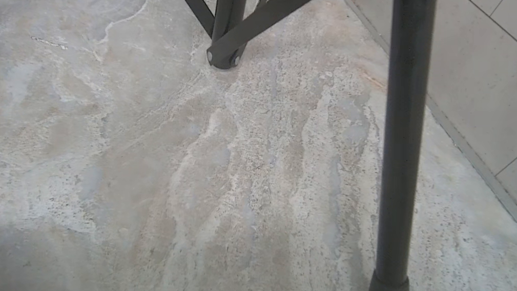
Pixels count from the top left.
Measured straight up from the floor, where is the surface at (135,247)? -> Measured up from the floor, the surface at (135,247) is at 0.000 meters.
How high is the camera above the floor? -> The camera is 0.172 meters above the floor.
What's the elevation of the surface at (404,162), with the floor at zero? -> Relative to the floor, the height of the surface at (404,162) is 0.079 meters.
